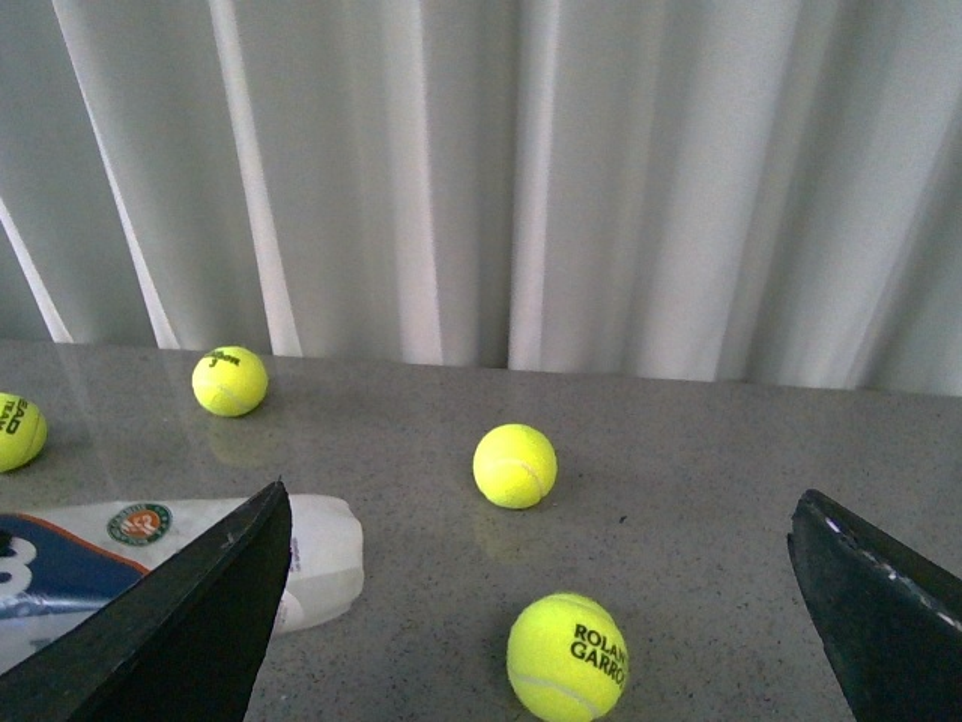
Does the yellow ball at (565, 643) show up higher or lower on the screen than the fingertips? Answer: Lower.
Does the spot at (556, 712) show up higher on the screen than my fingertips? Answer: No.
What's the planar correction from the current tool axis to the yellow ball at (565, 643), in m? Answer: 0.035 metres right / 0.205 metres down.
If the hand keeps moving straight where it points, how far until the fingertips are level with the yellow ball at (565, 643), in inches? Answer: 4.6 inches.
